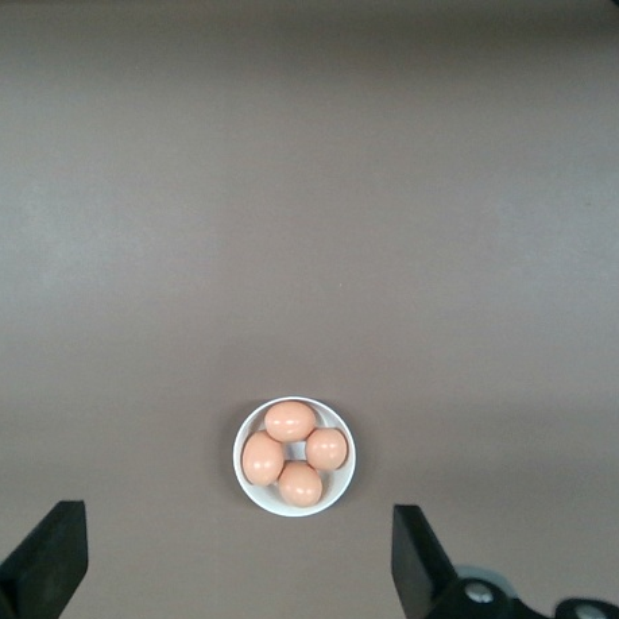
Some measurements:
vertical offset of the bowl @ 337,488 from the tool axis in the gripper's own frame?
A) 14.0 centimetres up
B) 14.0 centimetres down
B) 14.0 centimetres down
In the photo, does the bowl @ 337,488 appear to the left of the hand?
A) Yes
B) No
B) No
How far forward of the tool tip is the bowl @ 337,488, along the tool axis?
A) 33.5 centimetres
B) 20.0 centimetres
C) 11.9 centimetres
A) 33.5 centimetres
